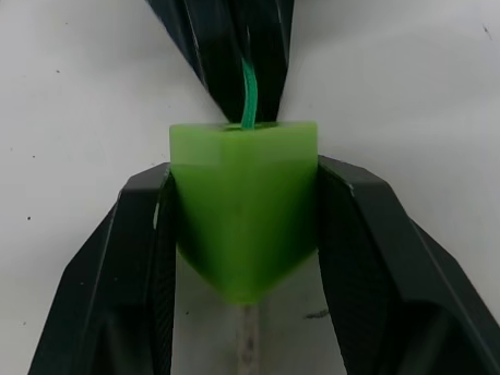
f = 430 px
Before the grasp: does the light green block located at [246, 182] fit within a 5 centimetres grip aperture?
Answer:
yep
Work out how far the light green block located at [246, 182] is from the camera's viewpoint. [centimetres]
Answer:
7 centimetres
